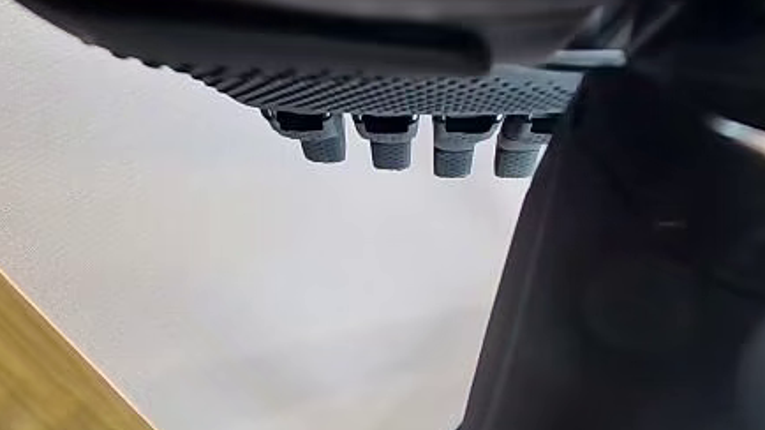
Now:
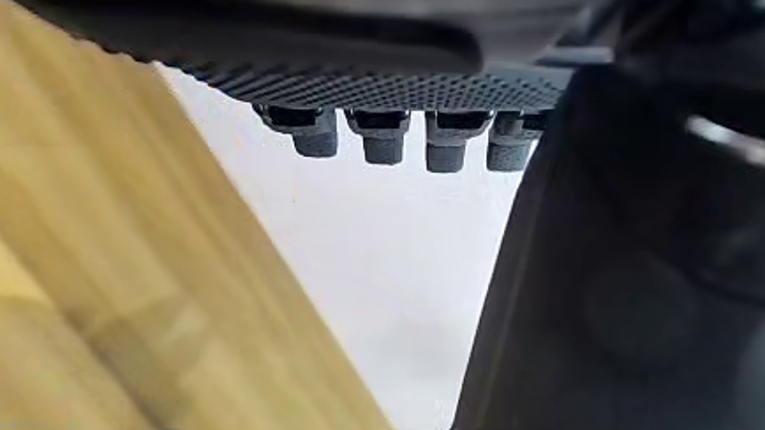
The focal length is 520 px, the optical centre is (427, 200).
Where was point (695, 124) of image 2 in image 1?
moved
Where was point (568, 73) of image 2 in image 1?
on the gripper
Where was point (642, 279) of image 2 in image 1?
on the gripper
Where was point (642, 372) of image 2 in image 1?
on the gripper
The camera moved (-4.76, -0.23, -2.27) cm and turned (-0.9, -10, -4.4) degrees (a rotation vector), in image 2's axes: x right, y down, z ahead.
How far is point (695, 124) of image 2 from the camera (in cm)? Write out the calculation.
In image 1: it moved, so can't triangulate
Estimated depth: about 4.9 cm
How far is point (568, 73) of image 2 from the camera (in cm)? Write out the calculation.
In image 1: it moves with the camera, so can't triangulate
Estimated depth: about 5.8 cm
